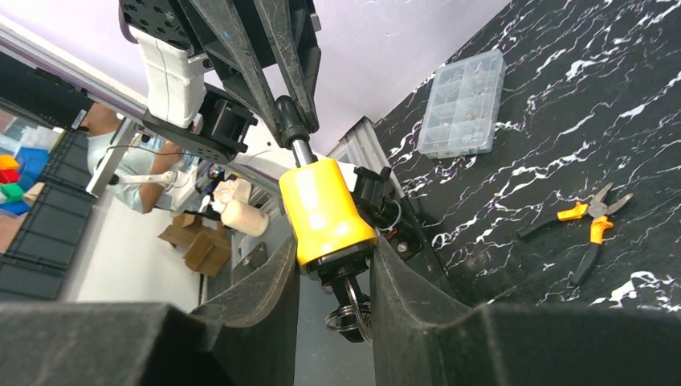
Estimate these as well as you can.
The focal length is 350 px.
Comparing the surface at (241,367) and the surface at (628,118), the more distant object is the surface at (628,118).
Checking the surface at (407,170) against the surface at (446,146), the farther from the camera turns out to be the surface at (407,170).
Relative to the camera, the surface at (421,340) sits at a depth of 6.1 cm.
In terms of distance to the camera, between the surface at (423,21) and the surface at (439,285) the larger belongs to the surface at (423,21).
